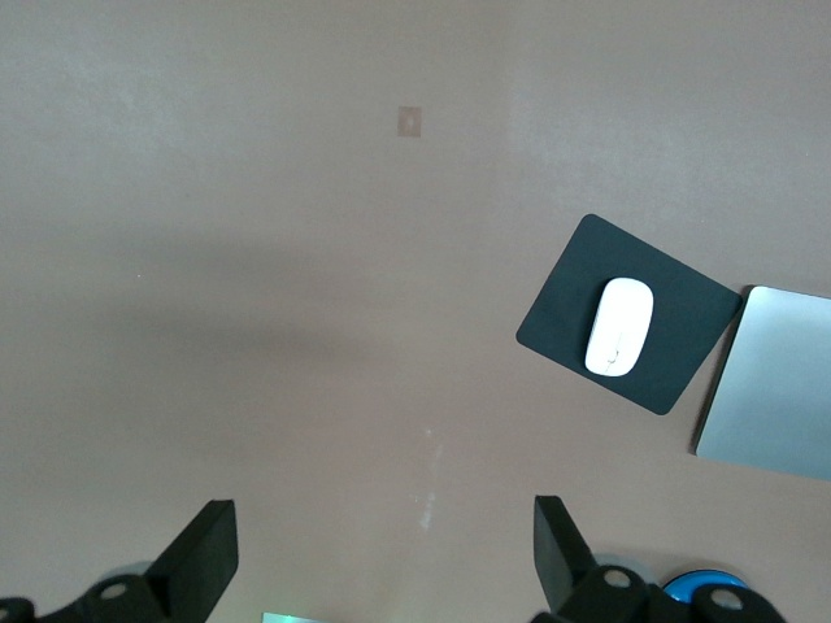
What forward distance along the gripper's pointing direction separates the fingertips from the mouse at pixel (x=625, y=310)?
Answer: 14.9 in
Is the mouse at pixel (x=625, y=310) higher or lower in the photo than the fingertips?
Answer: higher
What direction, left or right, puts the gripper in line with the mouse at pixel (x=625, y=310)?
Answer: right
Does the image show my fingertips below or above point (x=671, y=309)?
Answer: below
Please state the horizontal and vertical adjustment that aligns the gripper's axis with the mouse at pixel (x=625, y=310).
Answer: 9.0 in to the right; 1.4 in up
